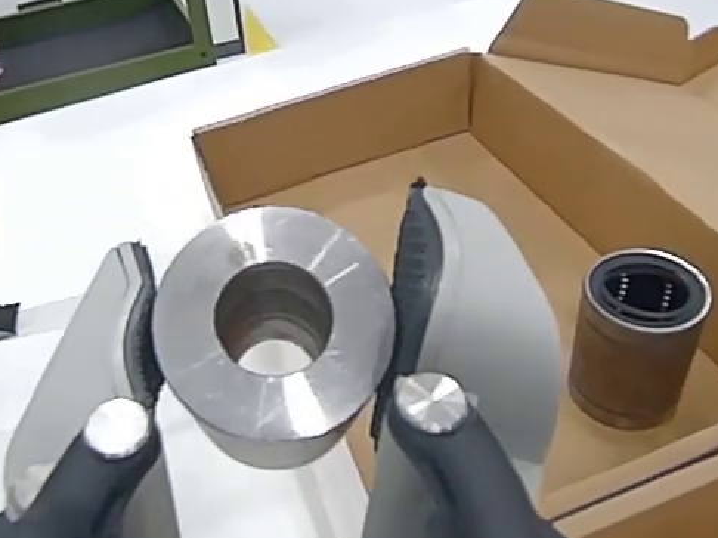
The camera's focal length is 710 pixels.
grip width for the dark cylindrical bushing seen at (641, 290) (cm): 5.0
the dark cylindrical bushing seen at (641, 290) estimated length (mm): 85
